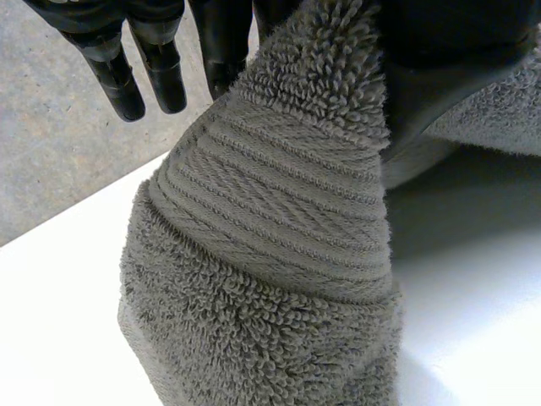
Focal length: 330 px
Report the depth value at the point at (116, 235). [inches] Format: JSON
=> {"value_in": 17.4}
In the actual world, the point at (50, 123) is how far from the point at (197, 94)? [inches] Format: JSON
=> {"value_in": 10.7}
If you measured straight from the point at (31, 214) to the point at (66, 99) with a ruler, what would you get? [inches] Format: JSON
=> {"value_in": 8.6}
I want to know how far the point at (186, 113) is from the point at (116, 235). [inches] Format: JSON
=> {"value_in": 13.1}
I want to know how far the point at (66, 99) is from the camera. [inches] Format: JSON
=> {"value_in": 22.7}
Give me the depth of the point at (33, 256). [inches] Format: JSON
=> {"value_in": 19.4}
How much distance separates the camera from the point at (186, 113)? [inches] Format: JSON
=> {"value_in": 26.8}
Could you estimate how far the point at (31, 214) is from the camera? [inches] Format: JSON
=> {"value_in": 23.6}
